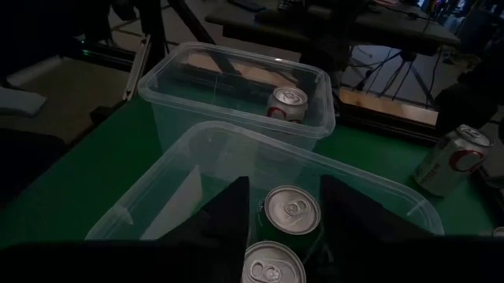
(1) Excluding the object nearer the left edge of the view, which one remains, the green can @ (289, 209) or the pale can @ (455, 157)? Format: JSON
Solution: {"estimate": "the pale can"}
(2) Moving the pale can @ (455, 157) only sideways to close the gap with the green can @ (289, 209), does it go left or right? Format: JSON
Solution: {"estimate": "left"}
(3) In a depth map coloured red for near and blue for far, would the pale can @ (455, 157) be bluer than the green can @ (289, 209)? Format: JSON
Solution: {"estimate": "yes"}
